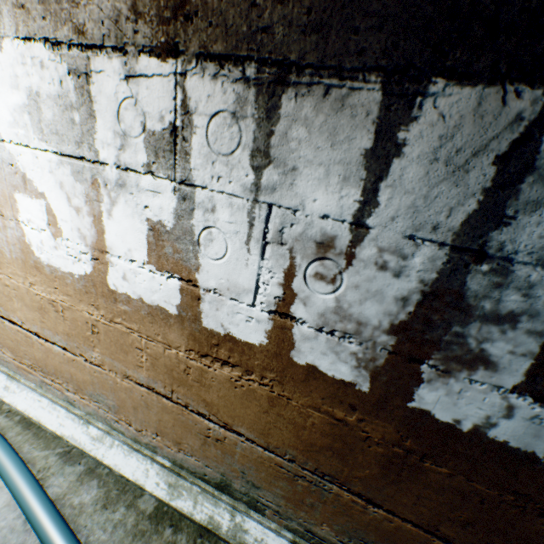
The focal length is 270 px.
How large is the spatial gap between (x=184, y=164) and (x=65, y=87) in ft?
1.65

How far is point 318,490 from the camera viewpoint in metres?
1.09

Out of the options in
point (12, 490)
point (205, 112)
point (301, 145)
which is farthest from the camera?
point (12, 490)

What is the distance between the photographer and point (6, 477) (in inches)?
52.6

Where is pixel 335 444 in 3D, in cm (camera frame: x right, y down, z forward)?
(23, 62, 98)

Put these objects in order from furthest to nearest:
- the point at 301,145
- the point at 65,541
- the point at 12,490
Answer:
the point at 12,490 → the point at 65,541 → the point at 301,145

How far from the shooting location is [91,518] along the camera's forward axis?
131cm

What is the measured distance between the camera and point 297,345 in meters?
0.90

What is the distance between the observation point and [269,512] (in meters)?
1.26

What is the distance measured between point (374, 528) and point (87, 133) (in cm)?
178

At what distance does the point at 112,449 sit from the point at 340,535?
4.06ft

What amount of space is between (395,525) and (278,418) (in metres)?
0.57

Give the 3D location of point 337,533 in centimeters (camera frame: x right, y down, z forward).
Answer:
(27, 109, 113)

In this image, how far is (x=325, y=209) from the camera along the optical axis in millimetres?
724

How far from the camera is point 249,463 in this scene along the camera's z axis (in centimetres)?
119

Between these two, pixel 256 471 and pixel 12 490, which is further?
pixel 12 490

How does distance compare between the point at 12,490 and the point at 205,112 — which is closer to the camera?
the point at 205,112

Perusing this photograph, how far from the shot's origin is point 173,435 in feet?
4.38

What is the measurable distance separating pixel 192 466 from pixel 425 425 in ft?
3.74

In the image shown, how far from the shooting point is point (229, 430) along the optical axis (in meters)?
1.17

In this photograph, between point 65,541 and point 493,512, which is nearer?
point 493,512

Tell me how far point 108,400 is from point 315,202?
4.95ft

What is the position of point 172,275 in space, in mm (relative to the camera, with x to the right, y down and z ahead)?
(-362, 14, 996)
